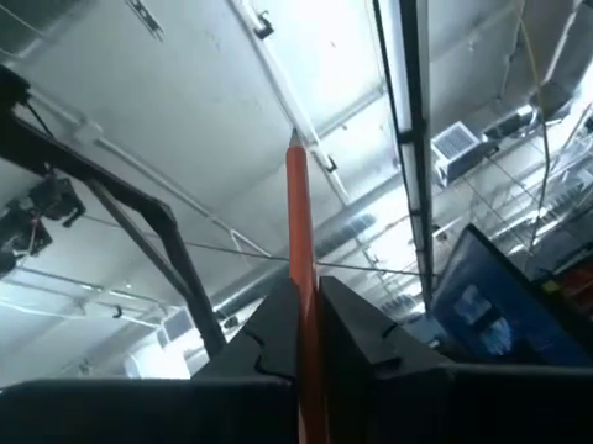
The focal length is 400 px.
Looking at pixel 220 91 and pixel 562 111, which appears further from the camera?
pixel 562 111

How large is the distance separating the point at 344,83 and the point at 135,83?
1.680m

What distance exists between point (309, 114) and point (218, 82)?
0.969 metres

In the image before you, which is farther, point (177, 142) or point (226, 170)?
point (226, 170)

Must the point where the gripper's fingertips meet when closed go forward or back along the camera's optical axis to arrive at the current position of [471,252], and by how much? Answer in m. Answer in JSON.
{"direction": "forward", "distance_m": 0.914}

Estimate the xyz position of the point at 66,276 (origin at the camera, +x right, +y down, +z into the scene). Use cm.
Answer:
(-198.8, 47.5, 328.9)

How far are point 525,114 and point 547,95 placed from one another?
290mm

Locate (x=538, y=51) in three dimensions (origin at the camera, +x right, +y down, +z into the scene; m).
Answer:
(2.233, -1.590, 3.916)

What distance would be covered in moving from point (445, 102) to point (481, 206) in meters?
2.044

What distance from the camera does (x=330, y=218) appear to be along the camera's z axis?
485.4 centimetres

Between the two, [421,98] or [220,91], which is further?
[220,91]

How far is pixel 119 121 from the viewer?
8.201ft

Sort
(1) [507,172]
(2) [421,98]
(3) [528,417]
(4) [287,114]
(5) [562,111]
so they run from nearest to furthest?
(3) [528,417], (2) [421,98], (4) [287,114], (5) [562,111], (1) [507,172]

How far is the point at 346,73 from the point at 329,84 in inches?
6.25

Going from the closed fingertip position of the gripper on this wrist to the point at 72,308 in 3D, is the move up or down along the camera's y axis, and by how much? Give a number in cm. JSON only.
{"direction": "down", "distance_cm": 80.5}

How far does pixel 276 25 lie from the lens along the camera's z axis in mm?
2560

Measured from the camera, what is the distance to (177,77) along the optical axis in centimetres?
246.7

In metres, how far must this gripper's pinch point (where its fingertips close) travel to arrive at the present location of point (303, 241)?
0.014

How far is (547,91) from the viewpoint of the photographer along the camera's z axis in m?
4.506

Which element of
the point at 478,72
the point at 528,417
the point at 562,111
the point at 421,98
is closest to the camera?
the point at 528,417

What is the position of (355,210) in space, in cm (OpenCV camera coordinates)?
(68.2, -13.8, 484.0)

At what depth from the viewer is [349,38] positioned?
2.965 m

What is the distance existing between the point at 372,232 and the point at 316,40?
105.64 inches

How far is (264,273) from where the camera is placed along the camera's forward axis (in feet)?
15.522

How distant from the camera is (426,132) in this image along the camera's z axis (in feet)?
8.647

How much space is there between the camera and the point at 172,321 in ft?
14.876

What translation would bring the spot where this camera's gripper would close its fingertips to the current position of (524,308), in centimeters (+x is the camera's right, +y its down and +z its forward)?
(51.4, 17.9, 84.2)
